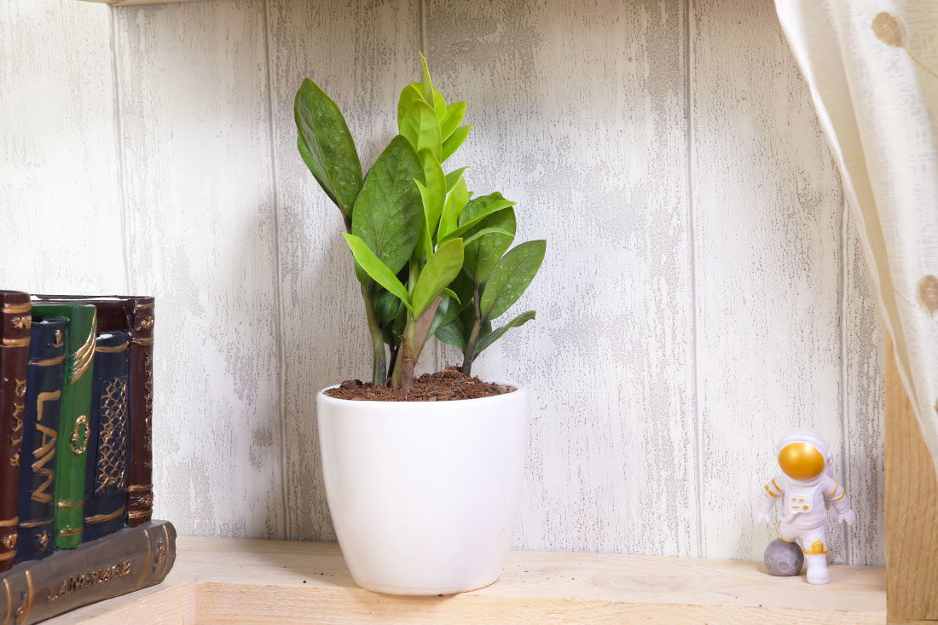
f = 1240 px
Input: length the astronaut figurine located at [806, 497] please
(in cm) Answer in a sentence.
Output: Measured along its longest side, the astronaut figurine located at [806, 497] is about 10 cm.
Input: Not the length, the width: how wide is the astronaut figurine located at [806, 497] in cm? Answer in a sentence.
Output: The physical width of the astronaut figurine located at [806, 497] comes out to 6 cm.
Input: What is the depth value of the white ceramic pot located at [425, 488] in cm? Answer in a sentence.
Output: The white ceramic pot located at [425, 488] is at a depth of 79 cm.
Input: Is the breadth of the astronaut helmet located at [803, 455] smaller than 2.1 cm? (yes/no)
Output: no
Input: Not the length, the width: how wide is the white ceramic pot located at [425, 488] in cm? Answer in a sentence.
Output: In reality, the white ceramic pot located at [425, 488] is 13 cm wide.
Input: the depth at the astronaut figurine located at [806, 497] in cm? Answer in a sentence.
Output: From where the picture was taken, the astronaut figurine located at [806, 497] is about 83 cm away.
